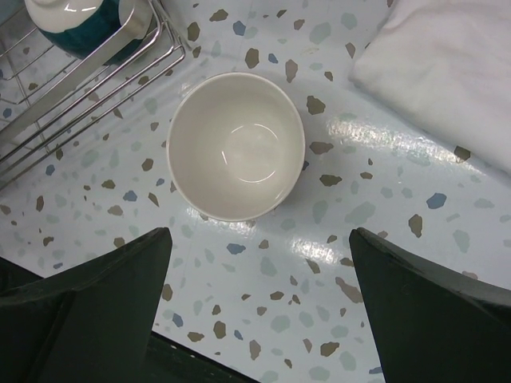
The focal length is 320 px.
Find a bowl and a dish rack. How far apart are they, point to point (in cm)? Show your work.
Bowl: at (236, 139), depth ≈ 30.9 cm
Dish rack: at (73, 120), depth ≈ 31.4 cm
Offset across the image ≈ 16.7 cm
Depth offset = 31.4 - 30.9 = 0.5 cm
Straight-line distance = √(offset across the image² + depth offset²) = √(16.7² + 0.5²) = 16.7 cm
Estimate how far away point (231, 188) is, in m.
0.31
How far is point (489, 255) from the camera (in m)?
0.25
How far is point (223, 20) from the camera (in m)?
0.31
